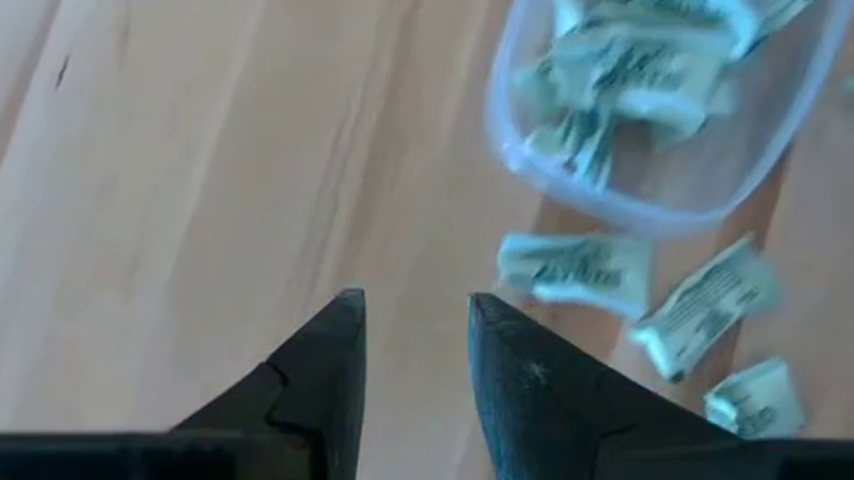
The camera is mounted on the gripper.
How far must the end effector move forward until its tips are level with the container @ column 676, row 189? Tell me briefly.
12.2 centimeters forward.

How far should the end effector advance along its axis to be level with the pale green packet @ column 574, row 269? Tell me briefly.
Still 10.6 centimeters.

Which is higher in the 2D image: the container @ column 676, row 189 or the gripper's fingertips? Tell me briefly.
In the 2D image, the container @ column 676, row 189 appears higher than the gripper's fingertips.

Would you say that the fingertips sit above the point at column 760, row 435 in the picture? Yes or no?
Yes.

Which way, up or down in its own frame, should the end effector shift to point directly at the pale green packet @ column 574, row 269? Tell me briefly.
The gripper should go down.

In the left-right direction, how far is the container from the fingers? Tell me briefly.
Close to 11.0 centimeters to the right.

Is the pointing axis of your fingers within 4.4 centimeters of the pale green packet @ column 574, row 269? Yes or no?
No

